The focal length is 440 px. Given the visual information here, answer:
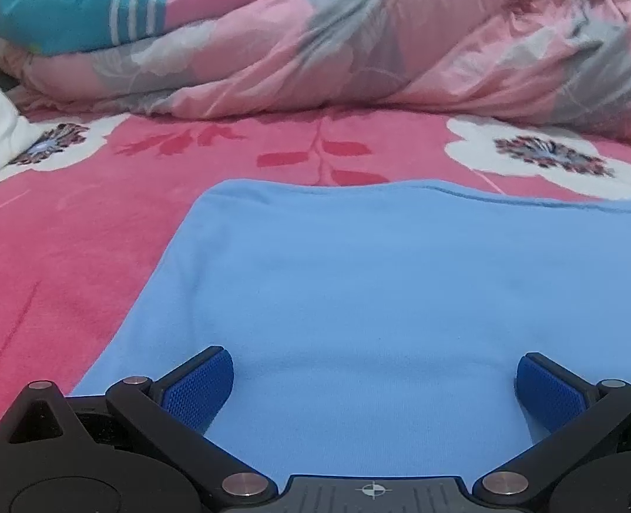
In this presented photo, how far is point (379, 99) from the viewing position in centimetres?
52.3

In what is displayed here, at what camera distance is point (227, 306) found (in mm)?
173

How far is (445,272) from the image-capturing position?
0.19 metres

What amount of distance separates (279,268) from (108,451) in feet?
0.44

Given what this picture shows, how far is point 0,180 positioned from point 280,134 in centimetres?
30.1

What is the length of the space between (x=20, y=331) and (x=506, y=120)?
0.54 meters

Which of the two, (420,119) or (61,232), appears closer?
(61,232)

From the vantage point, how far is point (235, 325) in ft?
0.54

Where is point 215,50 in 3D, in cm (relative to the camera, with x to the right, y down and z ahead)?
(-12.7, -24.6, 48.2)

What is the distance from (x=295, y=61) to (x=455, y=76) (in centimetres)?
19.6

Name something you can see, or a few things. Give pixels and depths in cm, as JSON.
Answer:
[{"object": "blue garment", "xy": [462, 290], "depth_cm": 18.1}]

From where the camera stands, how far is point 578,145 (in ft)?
1.50

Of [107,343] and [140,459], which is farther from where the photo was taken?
[107,343]

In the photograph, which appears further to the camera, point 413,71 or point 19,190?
point 413,71

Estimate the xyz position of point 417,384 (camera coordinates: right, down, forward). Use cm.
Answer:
(3.2, 4.2, 13.6)

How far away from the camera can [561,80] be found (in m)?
0.45

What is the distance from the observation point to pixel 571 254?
0.21 metres

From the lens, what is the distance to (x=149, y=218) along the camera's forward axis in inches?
10.32
